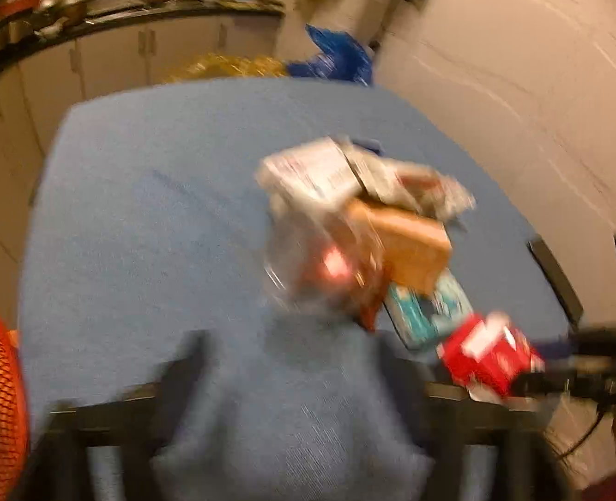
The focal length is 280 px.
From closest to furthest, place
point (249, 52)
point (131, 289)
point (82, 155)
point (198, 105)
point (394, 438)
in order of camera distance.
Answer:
point (394, 438)
point (131, 289)
point (82, 155)
point (198, 105)
point (249, 52)

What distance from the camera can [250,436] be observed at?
0.457ft

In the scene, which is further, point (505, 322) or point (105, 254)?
point (105, 254)

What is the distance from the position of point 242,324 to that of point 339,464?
11.5 centimetres

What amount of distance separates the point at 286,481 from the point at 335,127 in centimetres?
42.7

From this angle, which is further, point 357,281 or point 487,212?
point 487,212

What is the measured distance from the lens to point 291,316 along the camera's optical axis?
0.198 metres

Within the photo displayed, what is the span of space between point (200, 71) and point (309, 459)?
1096 millimetres

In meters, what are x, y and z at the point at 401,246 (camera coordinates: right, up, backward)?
(0.068, 0.003, -0.200)

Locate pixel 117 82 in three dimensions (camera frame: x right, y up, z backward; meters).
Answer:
(-0.971, 0.889, -1.029)

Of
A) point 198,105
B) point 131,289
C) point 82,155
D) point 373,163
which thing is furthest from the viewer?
point 198,105

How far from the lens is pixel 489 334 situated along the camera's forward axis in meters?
0.161

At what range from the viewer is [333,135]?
38.3 cm

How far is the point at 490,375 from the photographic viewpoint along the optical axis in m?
0.144

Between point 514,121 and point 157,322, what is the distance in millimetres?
718

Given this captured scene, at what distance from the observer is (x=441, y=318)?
0.661 ft

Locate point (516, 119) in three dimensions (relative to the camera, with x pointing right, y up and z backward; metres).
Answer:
(0.466, 0.290, -0.451)

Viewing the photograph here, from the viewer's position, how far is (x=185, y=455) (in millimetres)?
121

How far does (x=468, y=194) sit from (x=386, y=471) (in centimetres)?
29.7

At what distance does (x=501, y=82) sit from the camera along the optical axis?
1.462ft

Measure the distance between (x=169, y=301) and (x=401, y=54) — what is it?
877 millimetres

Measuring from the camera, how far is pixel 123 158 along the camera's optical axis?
26.0 cm
